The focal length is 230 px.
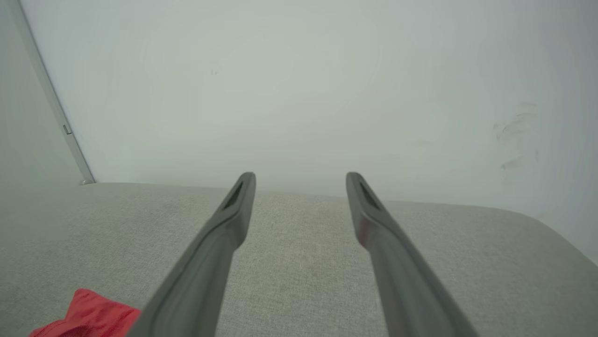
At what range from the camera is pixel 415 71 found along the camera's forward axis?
50.6 centimetres

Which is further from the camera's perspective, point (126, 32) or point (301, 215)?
point (126, 32)

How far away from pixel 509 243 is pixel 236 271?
1.293 ft

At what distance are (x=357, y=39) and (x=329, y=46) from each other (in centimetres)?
6.3

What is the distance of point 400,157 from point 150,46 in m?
0.745

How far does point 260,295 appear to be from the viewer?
0.867 feet

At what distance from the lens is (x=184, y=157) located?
2.461ft

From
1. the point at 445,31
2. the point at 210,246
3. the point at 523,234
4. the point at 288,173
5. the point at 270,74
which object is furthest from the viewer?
the point at 288,173

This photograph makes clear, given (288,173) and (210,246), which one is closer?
(210,246)

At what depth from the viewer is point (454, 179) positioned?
57.9 cm

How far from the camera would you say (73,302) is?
0.223 m

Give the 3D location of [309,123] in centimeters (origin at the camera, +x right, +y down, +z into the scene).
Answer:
(3.1, -11.5, 60.6)

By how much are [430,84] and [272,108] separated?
1.249 feet

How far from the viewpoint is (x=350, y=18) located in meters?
0.493

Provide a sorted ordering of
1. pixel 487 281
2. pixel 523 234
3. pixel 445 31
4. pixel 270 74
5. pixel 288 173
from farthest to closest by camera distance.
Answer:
pixel 288 173
pixel 270 74
pixel 445 31
pixel 523 234
pixel 487 281

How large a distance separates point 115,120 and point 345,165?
77.7 cm

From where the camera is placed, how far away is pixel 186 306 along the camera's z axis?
0.055m

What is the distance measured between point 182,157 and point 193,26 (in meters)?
0.390

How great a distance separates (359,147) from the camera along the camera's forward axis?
60.1 cm

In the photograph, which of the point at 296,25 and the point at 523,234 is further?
the point at 296,25

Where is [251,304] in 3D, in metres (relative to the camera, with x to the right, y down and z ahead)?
(-0.053, 0.154, 0.255)

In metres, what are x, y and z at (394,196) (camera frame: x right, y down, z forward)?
(0.268, 0.082, 0.635)

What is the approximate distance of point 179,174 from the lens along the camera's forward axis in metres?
0.784
